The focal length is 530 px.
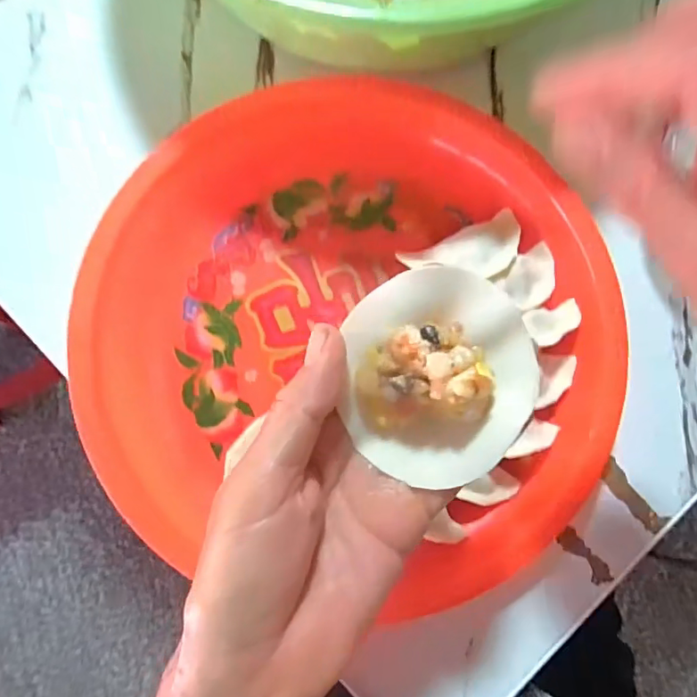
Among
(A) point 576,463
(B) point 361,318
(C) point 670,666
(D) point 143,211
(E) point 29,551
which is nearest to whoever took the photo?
(B) point 361,318

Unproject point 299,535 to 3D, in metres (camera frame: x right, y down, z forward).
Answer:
(-0.015, 0.061, 0.167)

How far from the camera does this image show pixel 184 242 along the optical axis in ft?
1.071

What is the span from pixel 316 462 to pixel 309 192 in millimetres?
200

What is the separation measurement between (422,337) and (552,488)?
0.159 metres

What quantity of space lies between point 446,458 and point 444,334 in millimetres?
44

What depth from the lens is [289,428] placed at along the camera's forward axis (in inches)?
6.78

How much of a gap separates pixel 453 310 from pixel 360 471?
0.069 meters

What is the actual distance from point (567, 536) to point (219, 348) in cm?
23.3

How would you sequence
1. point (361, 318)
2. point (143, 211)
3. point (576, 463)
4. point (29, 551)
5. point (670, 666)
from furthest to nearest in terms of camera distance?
point (29, 551) > point (670, 666) > point (143, 211) > point (576, 463) > point (361, 318)

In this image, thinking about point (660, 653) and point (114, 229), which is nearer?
point (114, 229)

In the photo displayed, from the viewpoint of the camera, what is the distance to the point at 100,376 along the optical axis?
299 mm

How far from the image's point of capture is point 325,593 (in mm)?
175

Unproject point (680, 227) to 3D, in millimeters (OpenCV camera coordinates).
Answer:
(94, -33, 145)

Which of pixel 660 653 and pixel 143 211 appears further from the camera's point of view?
pixel 660 653

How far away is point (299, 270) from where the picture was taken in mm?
330

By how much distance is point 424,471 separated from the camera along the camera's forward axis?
187 mm

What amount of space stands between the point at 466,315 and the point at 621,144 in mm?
72

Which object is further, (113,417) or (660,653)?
(660,653)

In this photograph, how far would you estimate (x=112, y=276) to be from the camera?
1.010 ft

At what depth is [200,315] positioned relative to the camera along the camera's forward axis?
1.072 ft

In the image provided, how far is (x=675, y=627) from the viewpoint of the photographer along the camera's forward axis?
2.794 feet

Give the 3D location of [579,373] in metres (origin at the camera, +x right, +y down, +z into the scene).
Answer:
(0.138, 0.016, 0.301)
